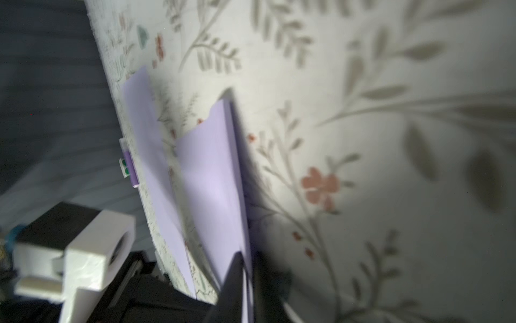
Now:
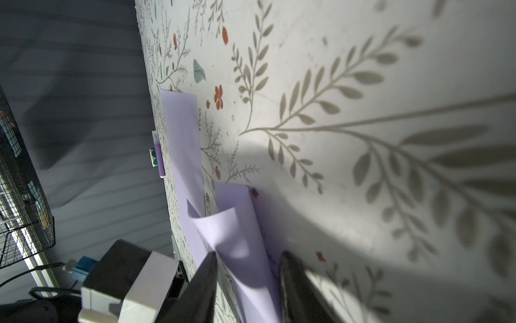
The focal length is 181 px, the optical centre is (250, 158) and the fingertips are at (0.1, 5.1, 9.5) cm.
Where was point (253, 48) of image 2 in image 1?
out of view
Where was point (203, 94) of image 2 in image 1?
[149, 56]
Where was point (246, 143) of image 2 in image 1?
[185, 75]
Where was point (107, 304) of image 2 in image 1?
[48, 261]
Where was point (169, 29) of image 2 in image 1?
[115, 13]
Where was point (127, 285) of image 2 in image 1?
[71, 238]
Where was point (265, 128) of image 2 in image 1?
[195, 42]
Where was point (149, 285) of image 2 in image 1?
[97, 236]
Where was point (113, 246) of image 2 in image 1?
[53, 207]
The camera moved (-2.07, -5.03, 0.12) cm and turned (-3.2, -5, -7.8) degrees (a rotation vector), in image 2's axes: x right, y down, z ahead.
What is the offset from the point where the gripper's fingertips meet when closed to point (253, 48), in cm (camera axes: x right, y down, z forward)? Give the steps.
In image 1: out of view, so can't triangulate
Depth by eye ≈ 9.0 cm
Right of the camera ≈ 0.2 cm
Down from the camera ≈ -5.1 cm
Offset = (right, down, depth) − fingertips = (0.2, -5.1, 9.0) − (0.1, 5.1, 9.5) = (0.1, -10.2, -0.5) cm
Would closing now pinch that exact spot? no
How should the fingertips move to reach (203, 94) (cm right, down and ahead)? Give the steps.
In image 1: (149, 56)
Lens distortion: small
With the camera's turn undone = (149, 56) rotated by (3.2, 5, 7.8) degrees = (181, 35)
Shift in y = 35 − 94 = -59 px
Pixels from centre = 35 − 158 = -123 px
Depth = (focal length × move down − pixels from centre × move ahead) / shift = (181 × (-5.03) − (-123) × 0.12) / (-59) = (-910.43 − (-14.76)) / (-59) = -895.67 / (-59) = 15.2 cm
Right of the camera ≈ -3.9 cm
Down from the camera ≈ -5.0 cm
Offset = (right, down, depth) − fingertips = (-3.9, -5.0, 15.2) − (0.1, 5.1, 9.5) = (-4.0, -10.1, 5.7) cm
Would closing now pinch that exact spot? no
